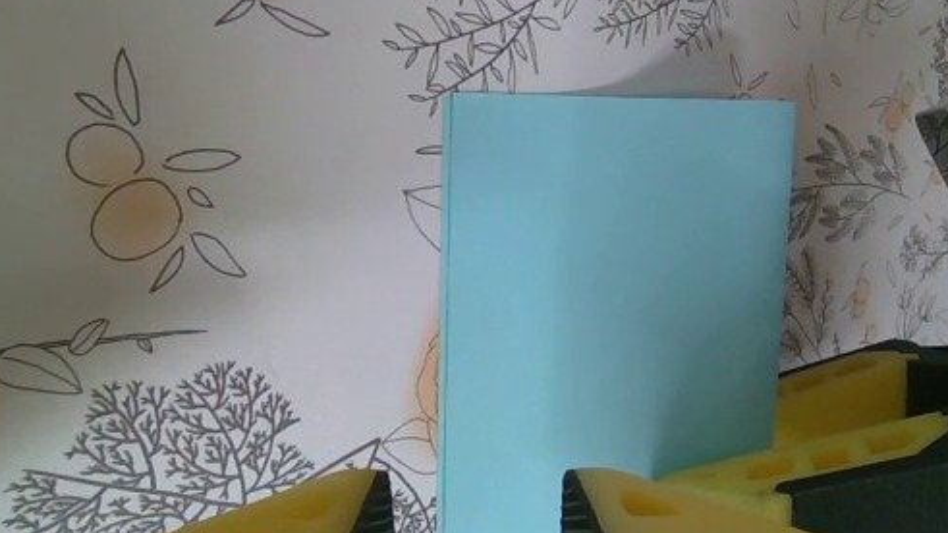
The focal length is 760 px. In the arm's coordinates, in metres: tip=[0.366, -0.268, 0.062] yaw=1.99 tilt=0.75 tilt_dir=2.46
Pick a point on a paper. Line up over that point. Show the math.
Paper: at (614, 244)
Going straight down, the gripper lands at: (309, 400)
Offset right in the image: about 0.070 m
Offset up in the image: about 0.020 m
Image right, in the arm's axes = (cos(yaw), sin(yaw)) = (cos(1.99), sin(1.99)) = (-0.407, 0.913)
Image up, in the arm's axes = (-sin(yaw), cos(yaw)) = (-0.913, -0.407)
Move = offset right * image right + offset up * image up = 0.070 * (-0.407, 0.913) + 0.020 * (-0.913, -0.407) = (-0.047, 0.056) m
New position = tip + move = (0.366, -0.268) + (-0.047, 0.056) = (0.319, -0.212) m
Length of the move = sqrt((-0.047)^2 + 0.056^2) = 0.073 m
Lined up before moving (within 0.02 m)? 0.073 >= 0.02, so no
